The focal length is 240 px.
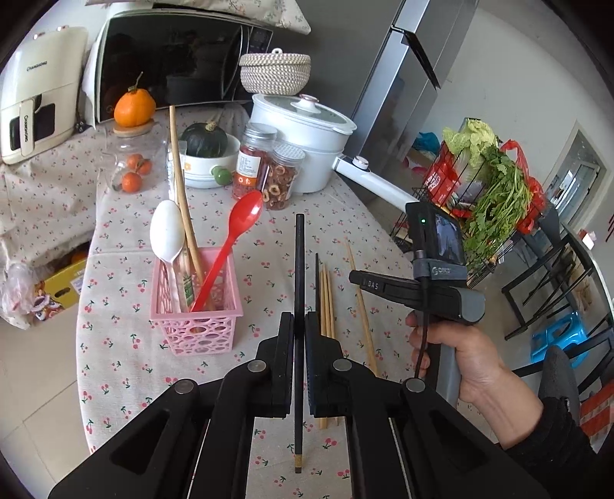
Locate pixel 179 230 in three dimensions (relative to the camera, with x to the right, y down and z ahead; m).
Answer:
(-0.105, -0.025, 0.185)

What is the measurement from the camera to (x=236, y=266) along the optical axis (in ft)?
1.094

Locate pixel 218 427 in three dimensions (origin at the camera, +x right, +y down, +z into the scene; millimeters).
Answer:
(-20, 41, 45)

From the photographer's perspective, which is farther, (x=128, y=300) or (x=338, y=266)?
(x=338, y=266)

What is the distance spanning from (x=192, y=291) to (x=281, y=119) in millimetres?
332

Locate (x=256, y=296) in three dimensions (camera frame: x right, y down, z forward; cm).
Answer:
(-5.8, 5.0, 31.2)

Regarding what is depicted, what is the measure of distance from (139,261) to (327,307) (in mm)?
279

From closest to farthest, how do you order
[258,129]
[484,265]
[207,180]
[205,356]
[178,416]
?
[178,416] < [205,356] < [258,129] < [207,180] < [484,265]

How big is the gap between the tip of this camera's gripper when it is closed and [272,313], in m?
0.180

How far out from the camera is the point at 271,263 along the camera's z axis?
35.9 cm

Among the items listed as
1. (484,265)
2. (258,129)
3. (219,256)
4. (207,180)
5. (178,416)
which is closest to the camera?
(178,416)

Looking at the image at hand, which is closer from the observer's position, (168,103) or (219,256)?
(219,256)

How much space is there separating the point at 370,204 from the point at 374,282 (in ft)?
3.705

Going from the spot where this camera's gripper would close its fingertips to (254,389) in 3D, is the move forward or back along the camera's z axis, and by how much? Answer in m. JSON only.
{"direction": "back", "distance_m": 0.065}

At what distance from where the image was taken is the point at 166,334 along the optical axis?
0.588 feet

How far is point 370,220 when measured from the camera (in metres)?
0.539

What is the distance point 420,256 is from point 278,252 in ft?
0.790

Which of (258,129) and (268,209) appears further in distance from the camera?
(268,209)

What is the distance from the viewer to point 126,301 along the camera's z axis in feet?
0.774

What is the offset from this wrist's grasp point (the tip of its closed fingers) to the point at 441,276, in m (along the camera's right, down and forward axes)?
(0.120, -0.020, 0.042)

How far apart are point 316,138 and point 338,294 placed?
11.19 inches

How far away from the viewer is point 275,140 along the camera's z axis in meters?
0.368

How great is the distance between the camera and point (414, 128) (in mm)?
1009

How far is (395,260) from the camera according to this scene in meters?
0.462

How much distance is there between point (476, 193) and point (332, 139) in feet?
1.143

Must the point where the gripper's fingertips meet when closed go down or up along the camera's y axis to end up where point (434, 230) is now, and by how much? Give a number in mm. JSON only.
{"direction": "up", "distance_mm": 60}

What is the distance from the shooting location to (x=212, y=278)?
214 millimetres
